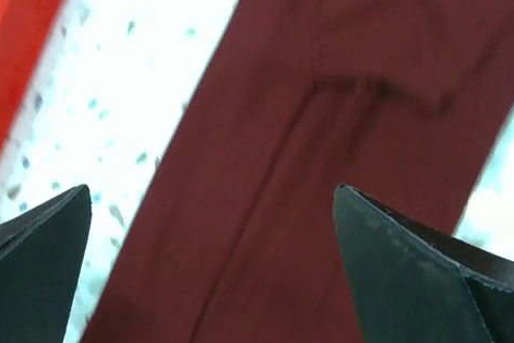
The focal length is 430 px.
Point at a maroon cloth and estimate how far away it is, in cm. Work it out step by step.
Location: (386, 32)
Edges: (202, 81), (464, 204)
Span in the image = sqrt((464 - 202)^2 + (204 - 81)^2) = 289 px
Physical span ≈ 23.3 cm
Distance = focal length * physical span / span in the image = 430 * 23.3 / 289 = 34.7 cm
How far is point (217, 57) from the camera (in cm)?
39.7
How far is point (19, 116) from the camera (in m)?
0.52
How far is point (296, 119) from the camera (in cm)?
35.0
